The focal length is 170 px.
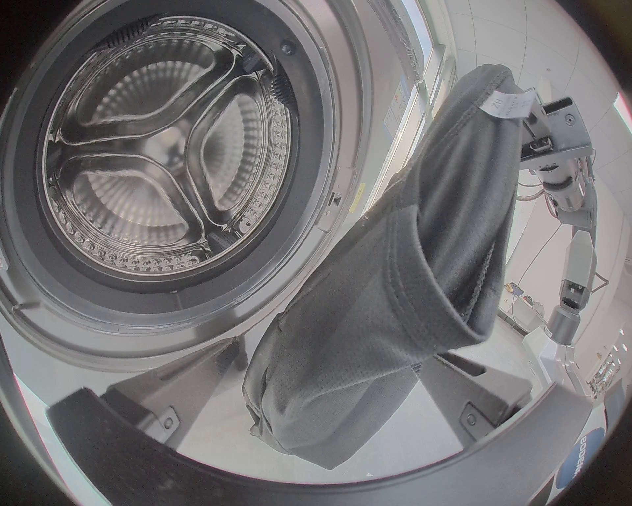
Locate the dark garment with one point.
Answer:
[395, 297]

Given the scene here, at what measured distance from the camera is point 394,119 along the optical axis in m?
0.230

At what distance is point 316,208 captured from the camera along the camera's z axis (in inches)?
8.98

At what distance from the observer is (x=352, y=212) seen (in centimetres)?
28.9

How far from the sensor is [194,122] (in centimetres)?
24.3

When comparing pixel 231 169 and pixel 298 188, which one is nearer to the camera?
pixel 298 188

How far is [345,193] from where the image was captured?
10.02 inches

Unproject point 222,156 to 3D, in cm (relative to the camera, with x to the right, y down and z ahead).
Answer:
(-22.3, -23.0, 34.6)

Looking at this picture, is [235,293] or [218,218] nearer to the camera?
[235,293]

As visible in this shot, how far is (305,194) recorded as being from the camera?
0.213 meters

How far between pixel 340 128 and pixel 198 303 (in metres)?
0.269

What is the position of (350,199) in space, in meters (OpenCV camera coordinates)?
(0.057, -0.087, 0.267)

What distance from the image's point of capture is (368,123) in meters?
0.198

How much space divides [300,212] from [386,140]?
7.87 inches

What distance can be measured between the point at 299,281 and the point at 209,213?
309 mm

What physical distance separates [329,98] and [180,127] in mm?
303

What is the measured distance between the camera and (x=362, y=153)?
0.228 metres
